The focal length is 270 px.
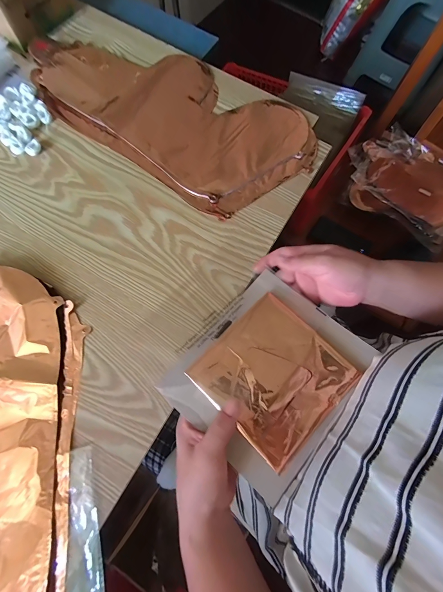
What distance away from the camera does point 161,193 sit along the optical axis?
1.290ft

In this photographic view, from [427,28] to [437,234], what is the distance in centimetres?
170.7

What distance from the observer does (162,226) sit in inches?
14.88

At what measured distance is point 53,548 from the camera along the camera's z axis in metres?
0.274

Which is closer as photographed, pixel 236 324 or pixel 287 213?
pixel 236 324

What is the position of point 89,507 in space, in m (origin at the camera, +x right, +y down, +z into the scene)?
(-0.138, 0.221, 0.285)

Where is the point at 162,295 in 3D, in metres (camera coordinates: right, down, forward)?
(-0.077, -0.001, 0.352)

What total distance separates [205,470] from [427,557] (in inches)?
6.18

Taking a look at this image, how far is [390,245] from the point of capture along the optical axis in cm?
70.7

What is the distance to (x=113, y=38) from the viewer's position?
476 mm

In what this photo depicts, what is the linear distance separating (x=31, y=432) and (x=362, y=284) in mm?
400

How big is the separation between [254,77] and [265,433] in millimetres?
959

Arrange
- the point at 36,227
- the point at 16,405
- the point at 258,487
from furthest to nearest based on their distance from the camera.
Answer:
the point at 36,227
the point at 16,405
the point at 258,487

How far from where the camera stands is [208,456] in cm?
24.1

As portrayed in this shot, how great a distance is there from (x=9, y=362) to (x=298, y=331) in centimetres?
33.6

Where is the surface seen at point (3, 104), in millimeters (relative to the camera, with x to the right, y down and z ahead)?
(-331, -291, 413)

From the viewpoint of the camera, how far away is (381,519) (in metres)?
0.170

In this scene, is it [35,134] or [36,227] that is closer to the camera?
[36,227]

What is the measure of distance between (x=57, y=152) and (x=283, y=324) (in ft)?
1.358

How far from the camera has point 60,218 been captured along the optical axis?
378mm

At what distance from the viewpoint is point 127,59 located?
0.467 metres

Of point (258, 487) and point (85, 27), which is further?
point (85, 27)

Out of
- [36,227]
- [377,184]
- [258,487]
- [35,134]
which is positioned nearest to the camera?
[258,487]
